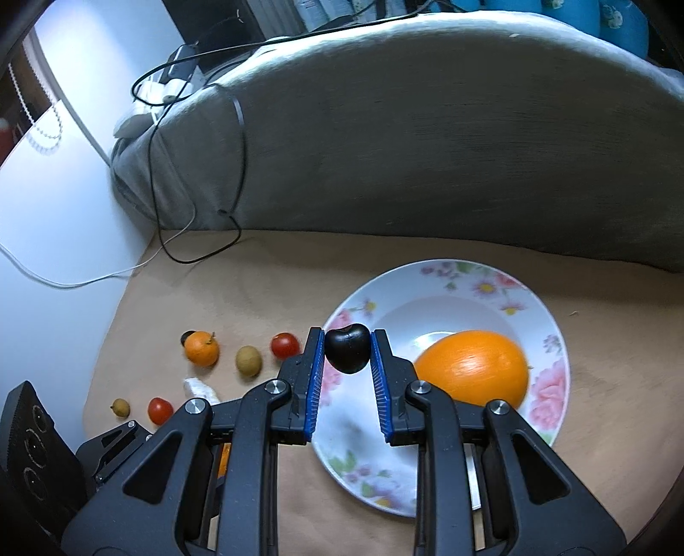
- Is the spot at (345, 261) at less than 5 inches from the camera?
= nope
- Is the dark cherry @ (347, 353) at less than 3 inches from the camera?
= nope
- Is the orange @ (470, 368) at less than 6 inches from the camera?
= yep
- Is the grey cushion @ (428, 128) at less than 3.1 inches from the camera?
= nope
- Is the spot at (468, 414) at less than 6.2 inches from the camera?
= yep
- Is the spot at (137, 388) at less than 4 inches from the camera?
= nope
